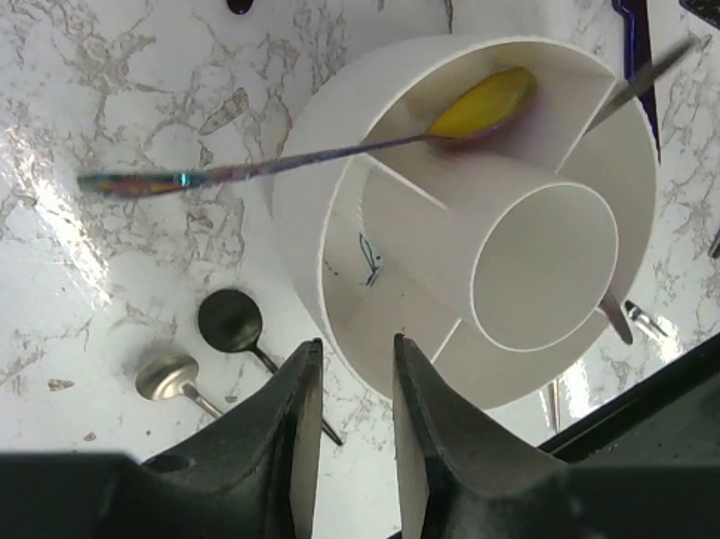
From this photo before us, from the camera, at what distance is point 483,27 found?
286 mm

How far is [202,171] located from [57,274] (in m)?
0.078

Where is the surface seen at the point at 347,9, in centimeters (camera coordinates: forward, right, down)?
(25.9, -0.6, -11.6)

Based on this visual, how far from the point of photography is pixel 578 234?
21.1 centimetres

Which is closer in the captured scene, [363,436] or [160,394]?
[160,394]

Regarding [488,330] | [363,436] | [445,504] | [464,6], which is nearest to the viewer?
[445,504]

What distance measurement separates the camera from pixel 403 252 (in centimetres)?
22.8

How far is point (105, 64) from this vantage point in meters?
0.232

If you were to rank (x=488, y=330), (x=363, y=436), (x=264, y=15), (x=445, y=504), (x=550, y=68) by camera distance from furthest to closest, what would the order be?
(x=363, y=436)
(x=264, y=15)
(x=550, y=68)
(x=488, y=330)
(x=445, y=504)

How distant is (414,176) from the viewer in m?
0.226

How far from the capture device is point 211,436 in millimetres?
84

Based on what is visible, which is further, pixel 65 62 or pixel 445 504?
pixel 65 62

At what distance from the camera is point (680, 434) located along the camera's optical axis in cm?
47.8

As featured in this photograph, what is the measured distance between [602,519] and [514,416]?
1.258ft

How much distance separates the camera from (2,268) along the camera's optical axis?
0.802ft

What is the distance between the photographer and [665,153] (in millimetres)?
361

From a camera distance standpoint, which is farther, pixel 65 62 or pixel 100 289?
pixel 100 289

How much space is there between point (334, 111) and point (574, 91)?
0.309ft

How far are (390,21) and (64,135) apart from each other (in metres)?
0.150

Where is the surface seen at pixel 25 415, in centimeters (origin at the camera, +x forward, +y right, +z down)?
(27.0, -15.7, 6.9)

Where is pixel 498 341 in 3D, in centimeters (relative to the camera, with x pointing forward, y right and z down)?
(19.8, 4.7, 2.5)

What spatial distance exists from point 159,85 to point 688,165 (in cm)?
32.2

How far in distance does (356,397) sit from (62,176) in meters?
0.193
